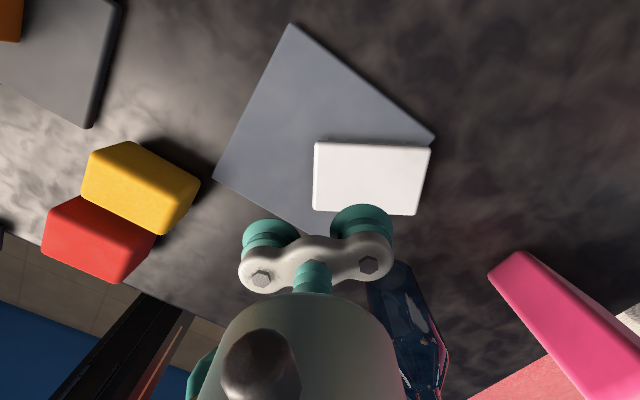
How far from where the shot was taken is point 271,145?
10.44 inches

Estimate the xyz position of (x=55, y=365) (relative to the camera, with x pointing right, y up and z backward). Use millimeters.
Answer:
(-1492, -934, -1399)

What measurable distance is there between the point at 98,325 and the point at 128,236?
73.79 inches

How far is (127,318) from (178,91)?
2.876ft

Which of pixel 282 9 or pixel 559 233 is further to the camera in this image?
pixel 559 233

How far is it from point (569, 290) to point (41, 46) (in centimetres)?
56.7

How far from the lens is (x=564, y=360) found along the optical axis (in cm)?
23.0

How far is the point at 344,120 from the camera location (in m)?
0.252

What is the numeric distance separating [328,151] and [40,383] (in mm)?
2106

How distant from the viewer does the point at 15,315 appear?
4.781 feet

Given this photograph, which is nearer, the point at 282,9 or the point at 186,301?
the point at 282,9

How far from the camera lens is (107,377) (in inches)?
24.45

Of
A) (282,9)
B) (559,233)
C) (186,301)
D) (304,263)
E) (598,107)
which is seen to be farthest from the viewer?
(186,301)

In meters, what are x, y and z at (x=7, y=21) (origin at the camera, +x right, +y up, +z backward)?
(-0.264, 0.151, -0.210)

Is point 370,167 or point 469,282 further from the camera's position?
point 469,282

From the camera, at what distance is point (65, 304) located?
147.0 centimetres

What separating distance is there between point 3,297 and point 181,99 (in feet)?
7.228

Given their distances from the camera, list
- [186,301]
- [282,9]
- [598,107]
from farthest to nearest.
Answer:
[186,301] > [598,107] > [282,9]

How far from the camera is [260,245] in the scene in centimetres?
11.7

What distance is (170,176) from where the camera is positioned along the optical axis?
0.263 metres

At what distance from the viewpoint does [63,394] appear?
606 millimetres

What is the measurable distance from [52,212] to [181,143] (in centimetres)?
14.3

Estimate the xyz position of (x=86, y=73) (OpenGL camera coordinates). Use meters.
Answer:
(-0.224, 0.121, -0.238)
